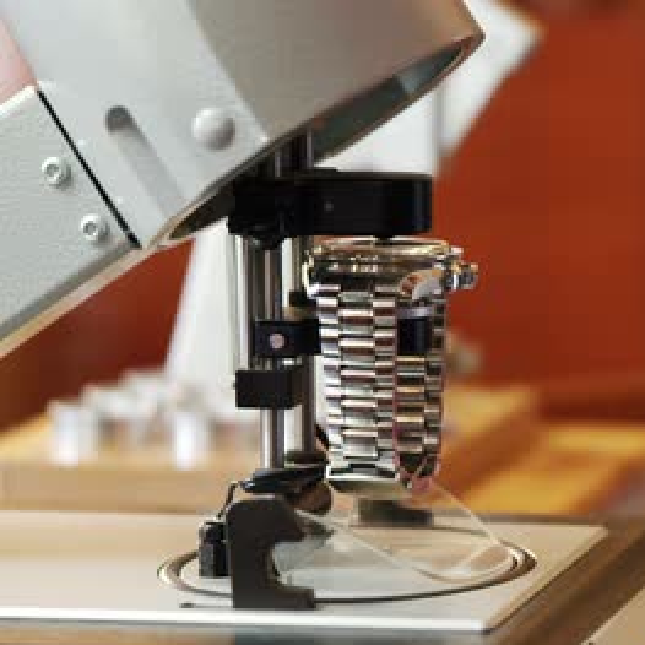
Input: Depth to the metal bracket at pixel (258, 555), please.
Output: 90.1 cm
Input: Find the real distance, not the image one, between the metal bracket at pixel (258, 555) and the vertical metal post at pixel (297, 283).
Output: 7.7 cm
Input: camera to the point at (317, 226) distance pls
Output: 91.5 cm
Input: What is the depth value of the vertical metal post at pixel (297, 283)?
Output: 92.3 cm
